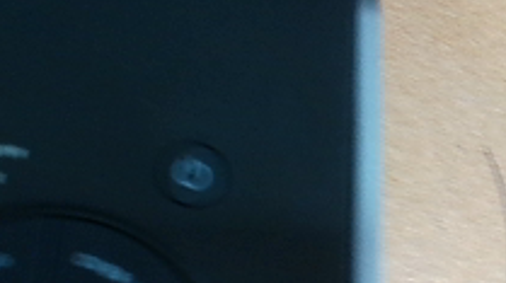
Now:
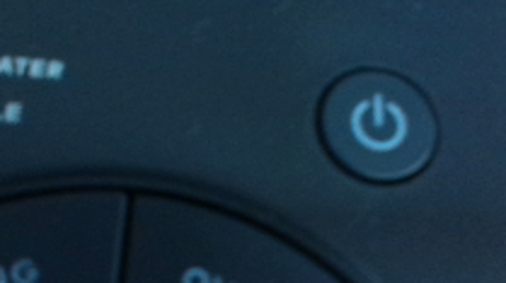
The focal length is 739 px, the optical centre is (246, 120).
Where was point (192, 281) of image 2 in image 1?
[88, 262]
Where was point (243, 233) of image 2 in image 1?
[115, 236]
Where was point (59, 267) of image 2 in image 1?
[19, 256]
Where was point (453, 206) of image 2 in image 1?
[232, 218]
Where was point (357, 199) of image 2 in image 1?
[179, 216]
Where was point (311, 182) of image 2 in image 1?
[155, 208]
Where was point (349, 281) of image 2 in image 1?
[171, 260]
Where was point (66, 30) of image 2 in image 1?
[23, 127]
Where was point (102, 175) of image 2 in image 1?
[42, 207]
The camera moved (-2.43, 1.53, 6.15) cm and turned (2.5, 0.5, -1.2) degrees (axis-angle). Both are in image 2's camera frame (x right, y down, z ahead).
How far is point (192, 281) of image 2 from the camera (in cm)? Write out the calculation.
Same point in image 1: (88, 262)
Lens distortion: small
Without the rotation = (88, 262) rotated by (-2.5, -0.5, 1.2) degrees = (76, 293)
Disparity in x = 76 - 192 = -116 px
Pixels from centre = 76 - 246 = -170 px
Depth = (focal length * move right - pixels from centre * move ahead) / disparity = (739 * (-2.43) - (-170) * 6.15) / (-116) = (-1795.77 - (-1045.5)) / (-116) = -750.27 / (-116) = 6.5 cm
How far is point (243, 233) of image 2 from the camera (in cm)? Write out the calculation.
Same point in image 1: (115, 236)
Lens distortion: small
Without the rotation = (115, 236) rotated by (-2.5, -0.5, 1.2) degrees = (105, 267)
Disparity in x = 105 - 243 = -138 px
Pixels from centre = 105 - 246 = -141 px
Depth = (focal length * move right - pixels from centre * move ahead) / disparity = (739 * (-2.43) - (-141) * 6.15) / (-138) = (-1795.77 - (-867.15)) / (-138) = -928.62 / (-138) = 6.7 cm
